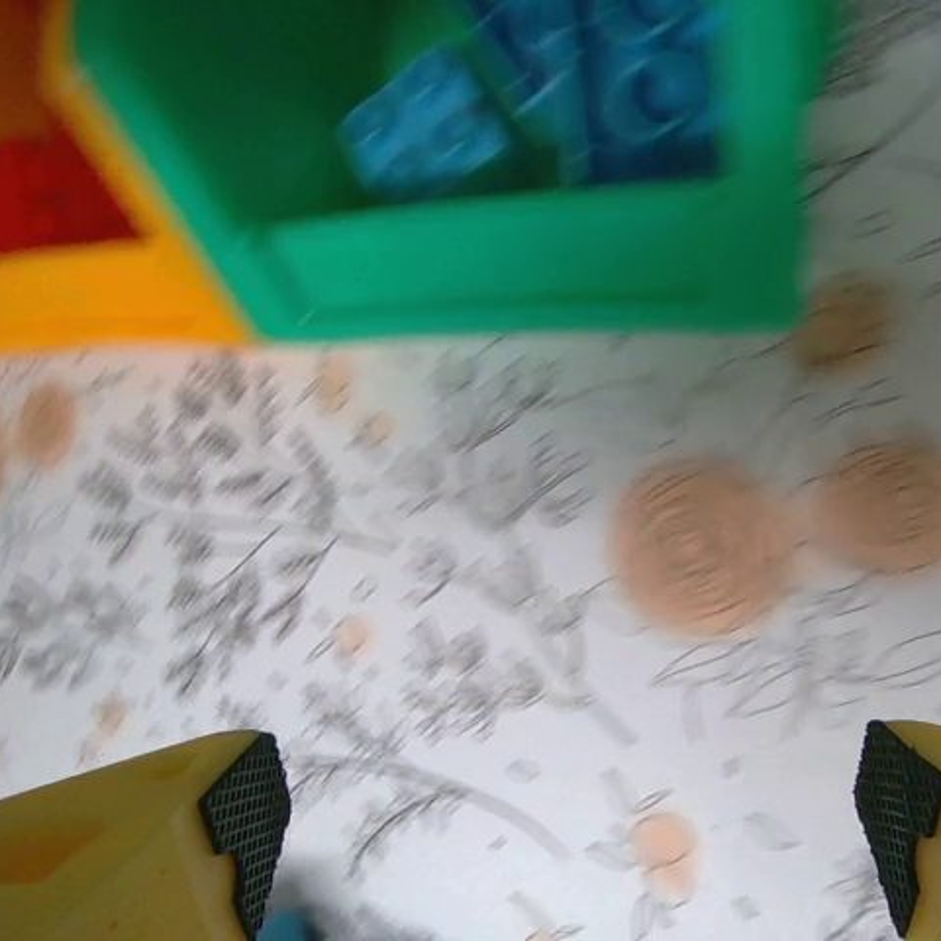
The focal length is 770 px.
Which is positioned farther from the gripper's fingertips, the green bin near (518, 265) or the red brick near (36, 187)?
The red brick.
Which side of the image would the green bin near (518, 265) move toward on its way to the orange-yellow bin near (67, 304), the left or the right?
Left.
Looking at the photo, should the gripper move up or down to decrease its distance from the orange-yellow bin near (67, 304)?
Up.
